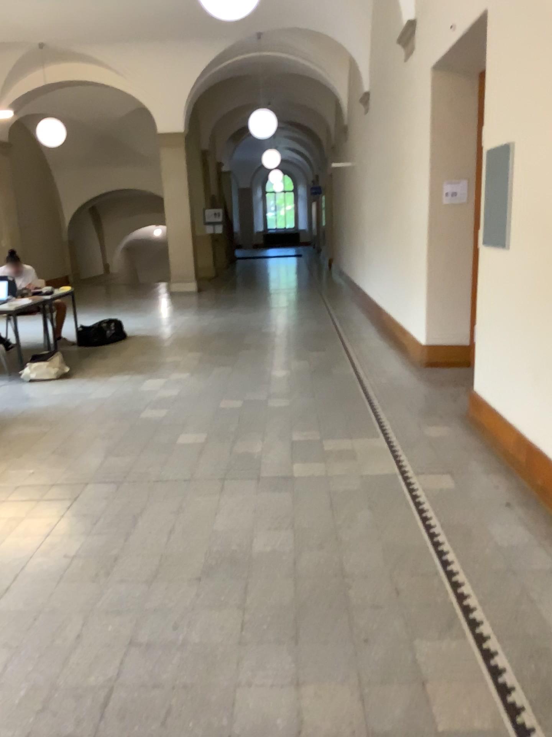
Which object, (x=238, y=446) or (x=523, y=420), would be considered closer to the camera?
(x=523, y=420)

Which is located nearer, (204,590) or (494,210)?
(204,590)

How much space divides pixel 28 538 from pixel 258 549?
1125 mm

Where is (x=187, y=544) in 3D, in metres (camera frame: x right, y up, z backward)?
(-0.41, -0.86, -2.81)

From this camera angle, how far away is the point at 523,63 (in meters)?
3.21

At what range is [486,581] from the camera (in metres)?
2.44

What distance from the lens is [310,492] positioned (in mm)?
3314

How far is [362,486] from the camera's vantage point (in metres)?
3.37

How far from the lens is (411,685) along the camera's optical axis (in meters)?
1.92

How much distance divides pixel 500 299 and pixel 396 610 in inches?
84.5

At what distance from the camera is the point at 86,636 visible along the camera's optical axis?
220cm

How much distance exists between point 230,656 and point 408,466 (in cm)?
185

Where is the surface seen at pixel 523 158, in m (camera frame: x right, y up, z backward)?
(1.36, 1.11, -3.31)

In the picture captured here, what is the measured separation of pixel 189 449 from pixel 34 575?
152 centimetres

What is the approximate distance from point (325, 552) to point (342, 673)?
737 millimetres

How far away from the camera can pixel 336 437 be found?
4.11m

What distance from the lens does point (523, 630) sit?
2137 millimetres

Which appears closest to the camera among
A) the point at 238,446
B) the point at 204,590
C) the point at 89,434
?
the point at 204,590

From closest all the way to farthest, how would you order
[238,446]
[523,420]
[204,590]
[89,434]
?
[204,590]
[523,420]
[238,446]
[89,434]

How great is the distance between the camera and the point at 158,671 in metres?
2.03

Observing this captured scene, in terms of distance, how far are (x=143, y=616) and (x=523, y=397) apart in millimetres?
2336

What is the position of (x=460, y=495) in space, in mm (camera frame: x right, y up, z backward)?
(988, -718, -3213)
